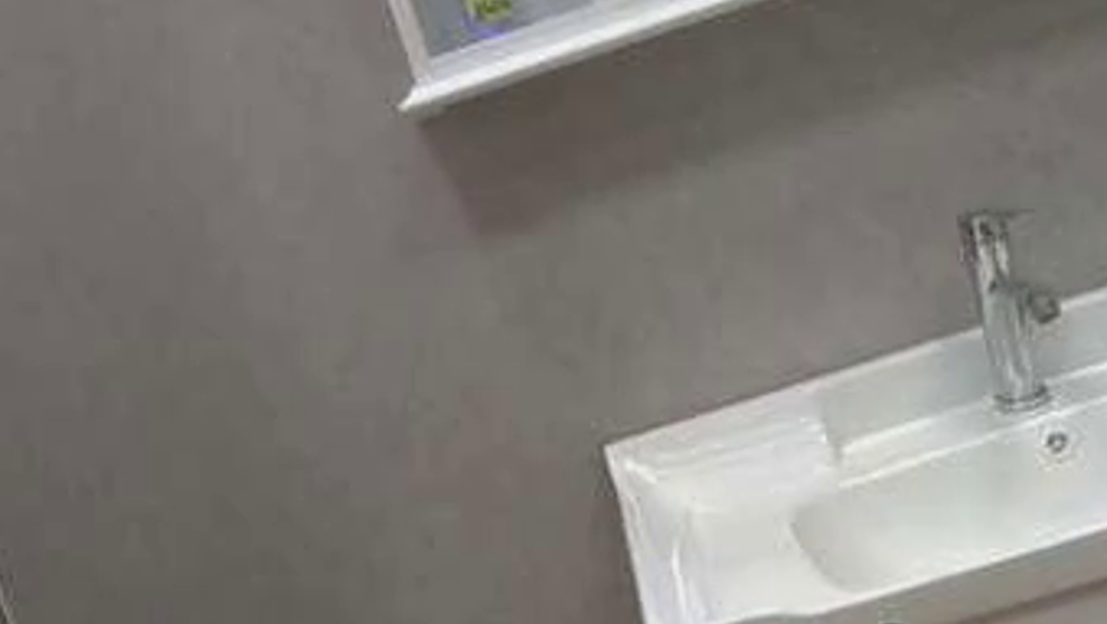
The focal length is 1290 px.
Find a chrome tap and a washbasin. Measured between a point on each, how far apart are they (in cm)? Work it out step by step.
Chrome tap: pixel (1017, 308), depth ≈ 88.1 cm
Washbasin: pixel (821, 511), depth ≈ 85.3 cm
Difference across the image ≈ 19.7 cm
Depth difference = 88.1 - 85.3 = 2.8 cm
Distance = √(difference across the image² + depth difference²) = √(19.7² + 2.8²) = 19.9 cm
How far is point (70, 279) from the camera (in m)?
0.91
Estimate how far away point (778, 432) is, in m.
0.93
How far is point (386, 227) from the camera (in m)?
0.92
